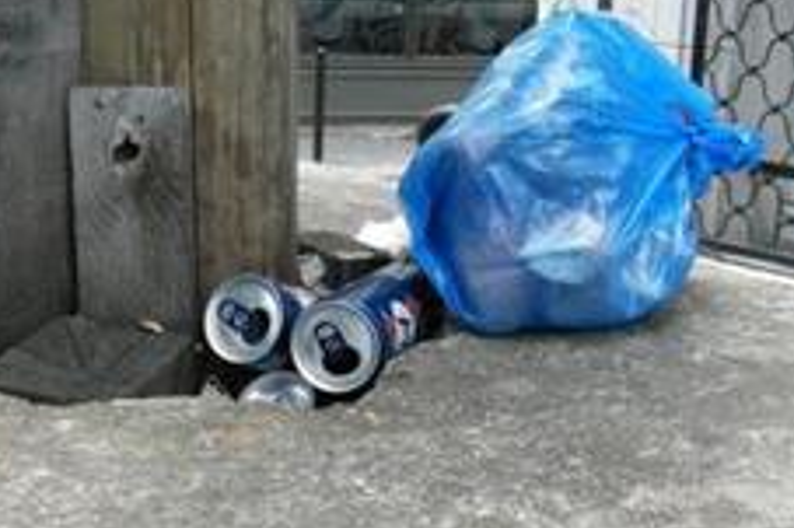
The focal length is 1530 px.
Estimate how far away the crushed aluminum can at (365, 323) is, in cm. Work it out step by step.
Edges: (301, 379), (424, 274)
Physical size ~ 28.1 cm
Size in the image = sqrt((424 - 301)**2 + (379 - 274)**2) = 162 px
Distance from the camera = focal length * physical size / size in the image = 1530 * 28.1 / 162 = 265.4 cm
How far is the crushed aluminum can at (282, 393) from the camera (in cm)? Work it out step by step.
Edges: (240, 392), (317, 403)
Physical size ~ 13.4 cm
Size in the image = sqrt((317 - 240)**2 + (403 - 392)**2) = 78 px
Distance from the camera = focal length * physical size / size in the image = 1530 * 13.4 / 78 = 262.8 cm
